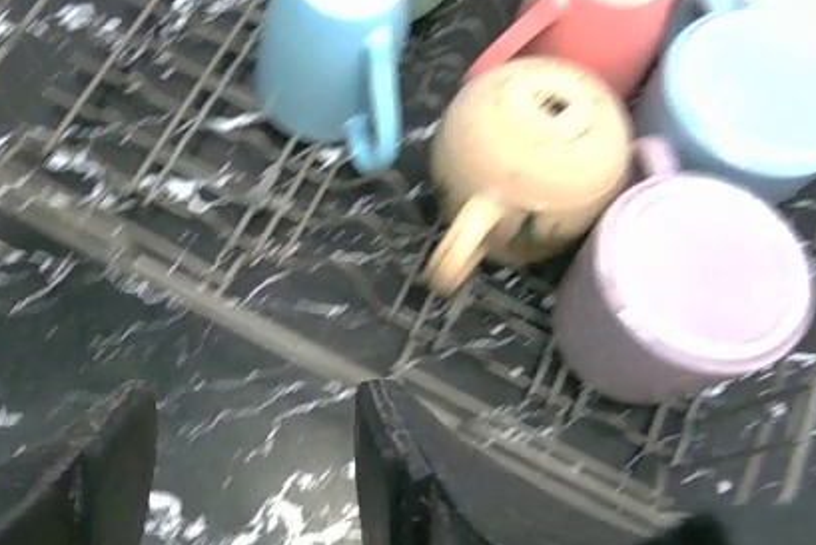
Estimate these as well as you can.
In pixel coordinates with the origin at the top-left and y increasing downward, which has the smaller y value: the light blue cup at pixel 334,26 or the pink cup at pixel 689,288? the light blue cup
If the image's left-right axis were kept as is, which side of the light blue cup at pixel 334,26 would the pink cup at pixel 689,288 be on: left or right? right
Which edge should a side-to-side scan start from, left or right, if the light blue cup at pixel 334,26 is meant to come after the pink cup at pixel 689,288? right
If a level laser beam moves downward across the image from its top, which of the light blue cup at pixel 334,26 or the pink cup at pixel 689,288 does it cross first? the light blue cup
